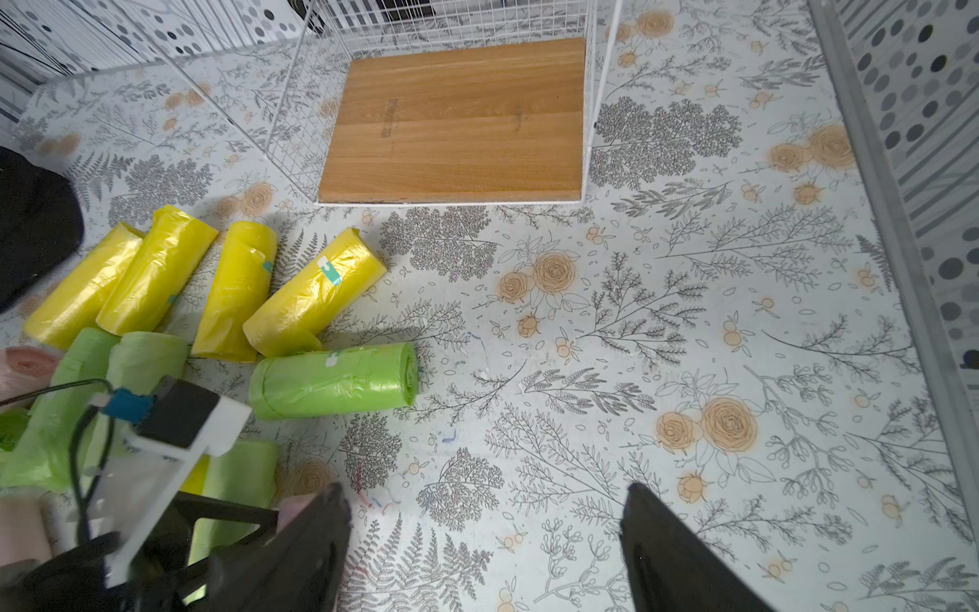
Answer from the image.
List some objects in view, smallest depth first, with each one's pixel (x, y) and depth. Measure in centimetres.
1. green plastic bag roll: [384, 377], 28.1 cm
2. yellow plastic bag roll: [291, 321], 31.3 cm
3. green plastic bag roll: [139, 361], 32.9 cm
4. yellow plastic bag roll: [242, 279], 34.0 cm
5. yellow plastic bag roll: [176, 241], 36.9 cm
6. brown wooden board: [500, 123], 37.0 cm
7. white wire basket: [336, 33], 48.2 cm

